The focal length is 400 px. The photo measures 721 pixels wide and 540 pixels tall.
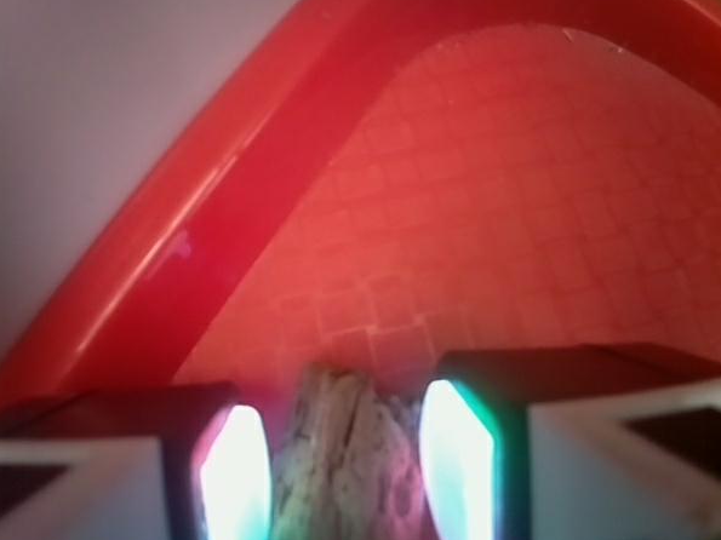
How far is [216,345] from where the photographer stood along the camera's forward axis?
0.074m

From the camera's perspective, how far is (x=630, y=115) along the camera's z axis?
85 millimetres

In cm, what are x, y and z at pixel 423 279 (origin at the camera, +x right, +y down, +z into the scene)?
(1.2, 0.2, 7.7)

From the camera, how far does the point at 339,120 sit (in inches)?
3.15

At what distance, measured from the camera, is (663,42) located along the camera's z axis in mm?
85

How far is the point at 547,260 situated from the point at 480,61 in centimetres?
4.6

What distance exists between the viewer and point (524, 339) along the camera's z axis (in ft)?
0.244

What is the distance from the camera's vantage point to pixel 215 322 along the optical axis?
75 mm

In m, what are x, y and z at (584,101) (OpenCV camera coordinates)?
(0.049, -0.037, 0.085)

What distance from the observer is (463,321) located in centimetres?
7.5

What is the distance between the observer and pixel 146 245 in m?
0.062

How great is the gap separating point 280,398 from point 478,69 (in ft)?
0.262

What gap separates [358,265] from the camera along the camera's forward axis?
0.253ft

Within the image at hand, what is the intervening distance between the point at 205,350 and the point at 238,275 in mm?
15

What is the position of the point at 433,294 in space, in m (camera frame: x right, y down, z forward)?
(0.014, 0.005, 0.076)

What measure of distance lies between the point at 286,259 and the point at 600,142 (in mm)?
70

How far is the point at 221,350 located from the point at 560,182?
0.245ft

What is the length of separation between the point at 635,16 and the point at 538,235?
0.190 ft
